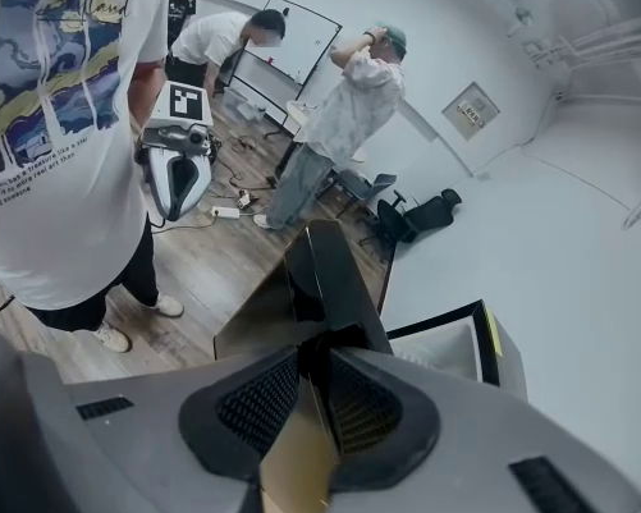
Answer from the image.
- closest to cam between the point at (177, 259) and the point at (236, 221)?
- the point at (177, 259)
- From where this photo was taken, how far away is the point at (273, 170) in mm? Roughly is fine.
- approx. 2091 mm
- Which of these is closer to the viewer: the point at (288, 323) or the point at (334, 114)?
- the point at (288, 323)
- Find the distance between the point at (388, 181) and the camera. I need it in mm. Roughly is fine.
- approx. 1945 mm
